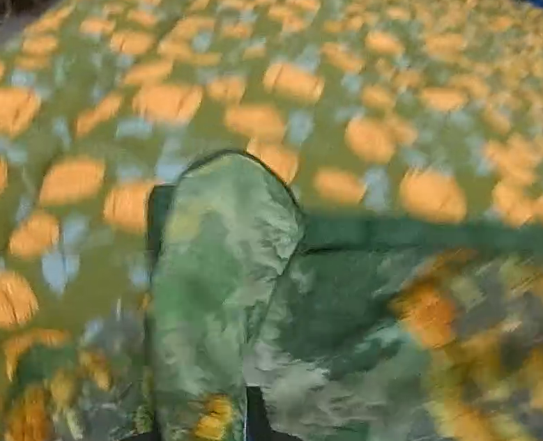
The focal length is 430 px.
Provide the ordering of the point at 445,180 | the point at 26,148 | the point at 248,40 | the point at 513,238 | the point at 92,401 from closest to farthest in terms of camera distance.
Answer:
1. the point at 92,401
2. the point at 513,238
3. the point at 26,148
4. the point at 445,180
5. the point at 248,40

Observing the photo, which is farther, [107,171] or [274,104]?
[274,104]

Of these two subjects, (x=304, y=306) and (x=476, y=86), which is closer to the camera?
(x=304, y=306)

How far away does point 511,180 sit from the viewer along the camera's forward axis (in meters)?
0.30

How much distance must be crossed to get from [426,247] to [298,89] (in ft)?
0.60

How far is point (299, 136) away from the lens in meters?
0.27

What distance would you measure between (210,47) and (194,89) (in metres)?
0.09

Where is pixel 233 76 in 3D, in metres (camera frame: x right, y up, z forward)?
(-0.026, 0.110, 0.316)

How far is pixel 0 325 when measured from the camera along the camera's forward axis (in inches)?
5.97

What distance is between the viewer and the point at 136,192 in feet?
0.70

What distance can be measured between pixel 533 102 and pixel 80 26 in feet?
1.67

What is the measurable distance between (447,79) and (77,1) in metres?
0.41

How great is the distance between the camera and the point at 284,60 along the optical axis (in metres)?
0.35

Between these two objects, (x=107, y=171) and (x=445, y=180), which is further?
(x=445, y=180)

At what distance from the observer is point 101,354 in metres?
0.15

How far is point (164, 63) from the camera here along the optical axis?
327mm

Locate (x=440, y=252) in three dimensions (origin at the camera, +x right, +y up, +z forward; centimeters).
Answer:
(7.2, -1.1, 17.4)

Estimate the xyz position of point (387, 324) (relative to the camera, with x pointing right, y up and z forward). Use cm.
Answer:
(4.6, -3.8, 15.9)

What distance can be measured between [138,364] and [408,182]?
0.649ft

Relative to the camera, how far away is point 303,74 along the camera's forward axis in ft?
1.10

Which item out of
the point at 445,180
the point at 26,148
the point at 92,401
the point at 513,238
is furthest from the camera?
the point at 445,180

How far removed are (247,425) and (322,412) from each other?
0.05 metres

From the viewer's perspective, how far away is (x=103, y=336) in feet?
0.51
